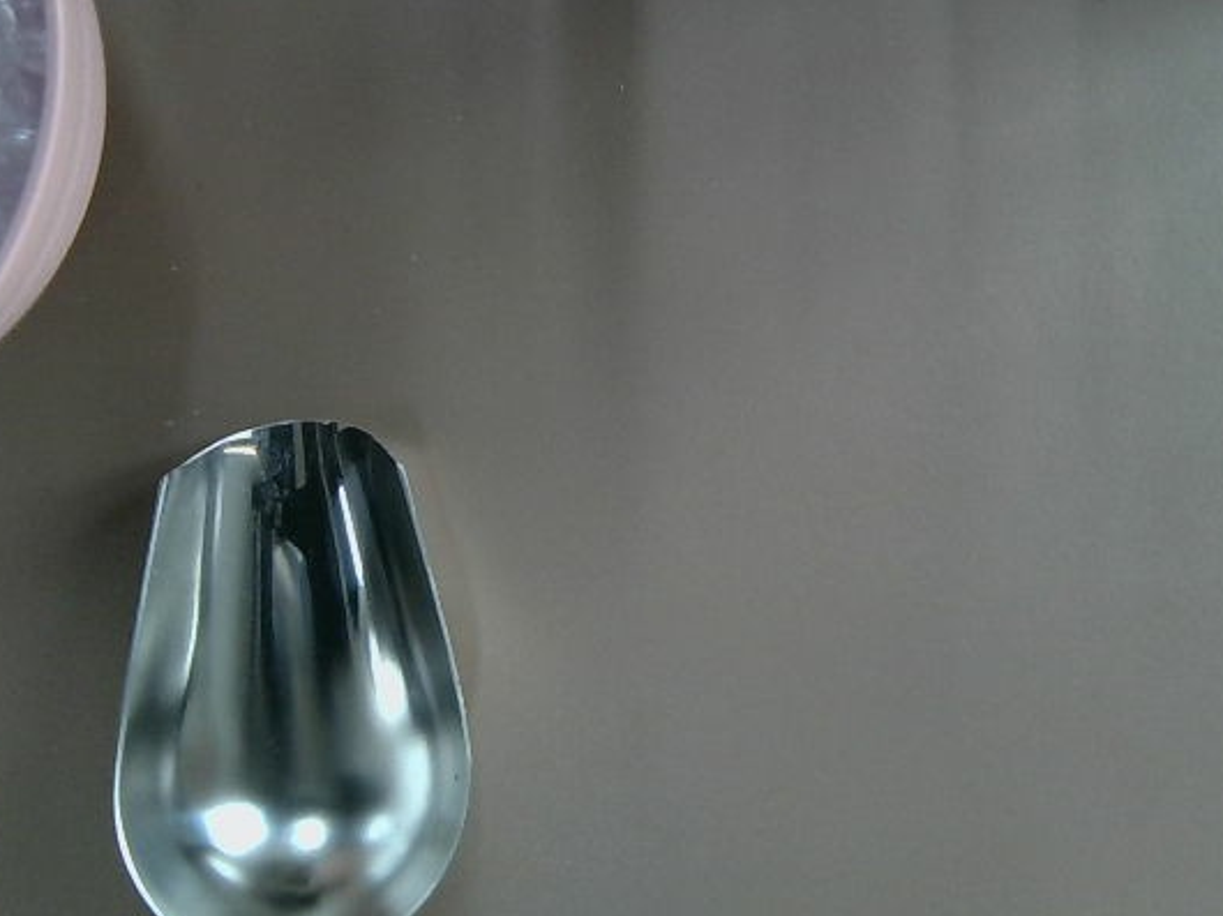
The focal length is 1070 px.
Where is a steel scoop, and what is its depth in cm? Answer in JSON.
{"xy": [294, 751], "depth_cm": 29.9}
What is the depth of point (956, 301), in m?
0.33
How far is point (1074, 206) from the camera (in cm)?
33.4
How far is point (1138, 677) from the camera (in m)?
0.34
